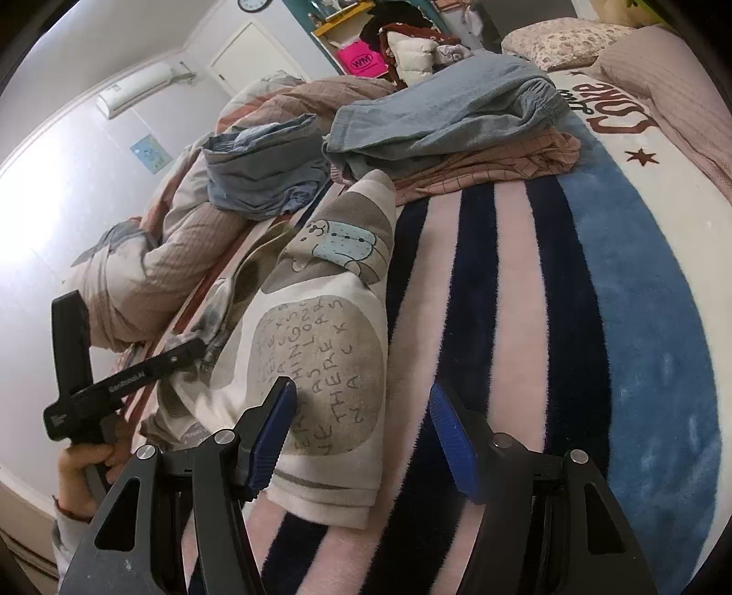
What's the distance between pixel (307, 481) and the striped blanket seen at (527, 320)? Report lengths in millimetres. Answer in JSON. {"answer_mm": 135}
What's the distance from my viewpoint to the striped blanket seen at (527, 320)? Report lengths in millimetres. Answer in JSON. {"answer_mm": 131}
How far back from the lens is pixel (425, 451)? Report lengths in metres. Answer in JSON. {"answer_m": 0.119}
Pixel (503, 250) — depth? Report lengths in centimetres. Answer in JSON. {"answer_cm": 16.9}
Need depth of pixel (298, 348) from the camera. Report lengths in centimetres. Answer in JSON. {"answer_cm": 13.9}
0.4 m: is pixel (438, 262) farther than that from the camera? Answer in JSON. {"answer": false}
